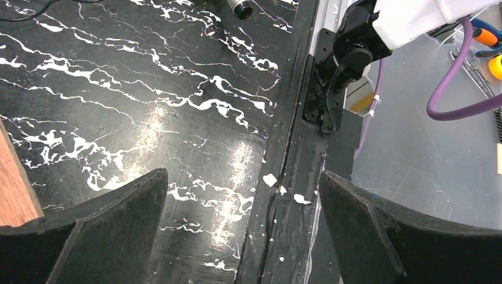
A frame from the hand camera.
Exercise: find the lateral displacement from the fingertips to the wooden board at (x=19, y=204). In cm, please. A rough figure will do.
left by 25

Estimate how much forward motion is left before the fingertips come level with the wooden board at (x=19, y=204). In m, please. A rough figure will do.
0.05

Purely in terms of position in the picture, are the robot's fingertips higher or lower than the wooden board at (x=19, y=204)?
higher

